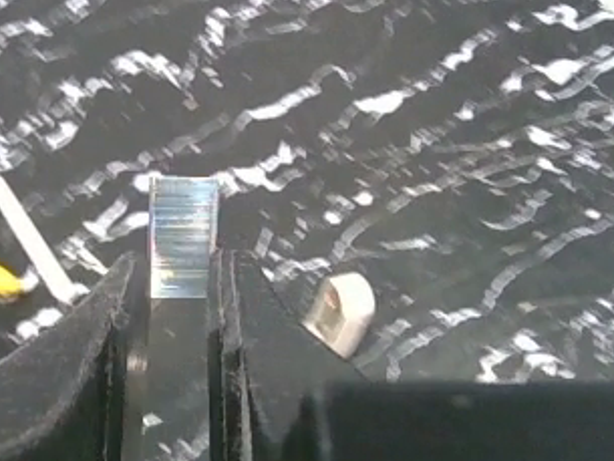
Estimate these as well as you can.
<question>From where this photo was taken, how far away is the point at (226, 174)? Tell me briefly.</question>
<answer>Somewhere near 0.519 metres.</answer>
<question>How far does the camera sit from the point at (101, 321)? Tell me briefly.</question>
<answer>About 0.103 metres from the camera.</answer>
<question>what is distance of the point at (590, 425) to the camera
Tell me briefly.</question>
<answer>Its depth is about 0.036 metres.</answer>
<question>Compute the norm of the vector from the point at (411, 298) to the point at (149, 113). Tell me briefly.</question>
<answer>Estimated: 0.230 metres.</answer>
<question>Compare the depth of the point at (486, 222) and the point at (149, 113). Which is farther? Tell me briefly.</question>
<answer>My answer is the point at (149, 113).</answer>
<question>I'm wondering how far the point at (101, 321) is from the point at (590, 425). Tell me briefly.</question>
<answer>approx 0.078 metres</answer>
